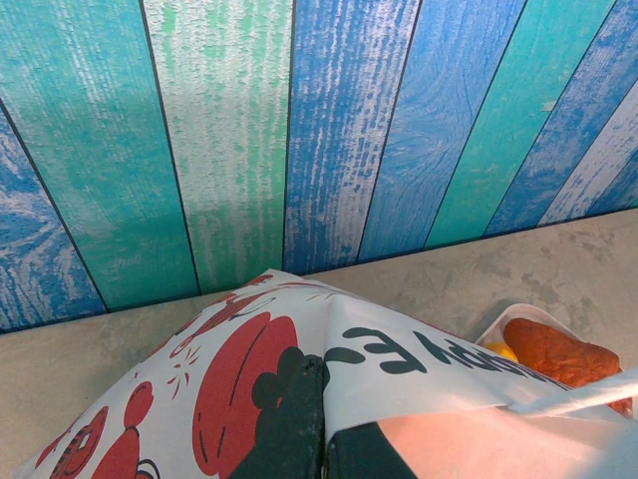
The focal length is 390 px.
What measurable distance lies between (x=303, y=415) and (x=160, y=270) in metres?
0.362

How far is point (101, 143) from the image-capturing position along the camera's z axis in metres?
0.282

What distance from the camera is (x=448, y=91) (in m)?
0.347

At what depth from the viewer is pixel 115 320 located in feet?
1.251

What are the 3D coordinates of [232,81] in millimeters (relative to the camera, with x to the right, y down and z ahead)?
(-64, -115, 280)

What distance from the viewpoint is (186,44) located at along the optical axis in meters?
0.253

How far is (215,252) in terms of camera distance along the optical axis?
40.1 centimetres

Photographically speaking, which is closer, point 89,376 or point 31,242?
point 31,242

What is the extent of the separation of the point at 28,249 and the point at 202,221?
145 mm

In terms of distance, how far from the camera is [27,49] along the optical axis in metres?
0.227

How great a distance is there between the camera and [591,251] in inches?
20.41

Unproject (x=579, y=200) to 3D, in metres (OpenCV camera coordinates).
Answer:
(0.371, -0.057, 0.553)

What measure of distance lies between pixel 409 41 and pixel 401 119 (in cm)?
6.9

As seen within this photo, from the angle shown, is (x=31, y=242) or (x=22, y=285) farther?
(x=22, y=285)

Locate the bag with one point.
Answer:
[240, 340]

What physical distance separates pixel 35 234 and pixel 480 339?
0.425 meters

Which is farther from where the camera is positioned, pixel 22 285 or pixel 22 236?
pixel 22 285

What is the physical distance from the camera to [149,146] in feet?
0.969
